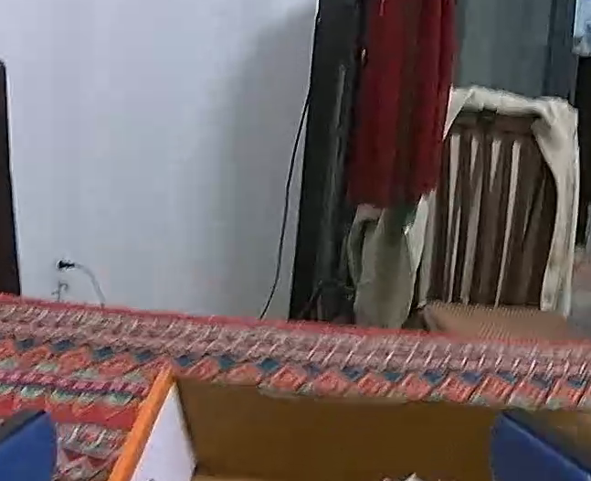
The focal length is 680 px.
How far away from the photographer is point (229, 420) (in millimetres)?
404

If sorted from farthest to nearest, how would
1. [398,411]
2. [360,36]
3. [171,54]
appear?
[171,54], [360,36], [398,411]

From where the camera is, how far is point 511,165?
162.1 cm

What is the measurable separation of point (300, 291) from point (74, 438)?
1578 mm

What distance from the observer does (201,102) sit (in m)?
1.858

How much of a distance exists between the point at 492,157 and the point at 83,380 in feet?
4.334

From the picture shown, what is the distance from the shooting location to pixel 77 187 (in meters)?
1.686

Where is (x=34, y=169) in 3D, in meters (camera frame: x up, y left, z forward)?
(0.151, 0.554, 1.374)

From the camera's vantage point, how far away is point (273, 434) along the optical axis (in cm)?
40.5

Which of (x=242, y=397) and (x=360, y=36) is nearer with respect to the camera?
(x=242, y=397)

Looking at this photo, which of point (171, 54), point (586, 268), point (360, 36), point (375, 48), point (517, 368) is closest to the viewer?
point (517, 368)

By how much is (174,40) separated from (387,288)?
88.0 centimetres

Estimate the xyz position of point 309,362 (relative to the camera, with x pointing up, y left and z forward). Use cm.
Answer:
(-10.6, -1.2, 59.1)

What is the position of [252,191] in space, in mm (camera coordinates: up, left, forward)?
(139, 122, 1938)

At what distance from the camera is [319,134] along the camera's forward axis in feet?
5.985

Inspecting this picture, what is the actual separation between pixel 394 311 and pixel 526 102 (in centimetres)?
61.3

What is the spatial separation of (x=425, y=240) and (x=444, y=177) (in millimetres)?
159

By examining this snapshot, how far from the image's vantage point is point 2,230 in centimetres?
111.2

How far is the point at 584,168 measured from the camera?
353.7 centimetres

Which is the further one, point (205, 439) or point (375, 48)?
point (375, 48)

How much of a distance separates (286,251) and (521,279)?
0.683 metres

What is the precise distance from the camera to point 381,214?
159.4 cm

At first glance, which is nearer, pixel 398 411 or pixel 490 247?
pixel 398 411
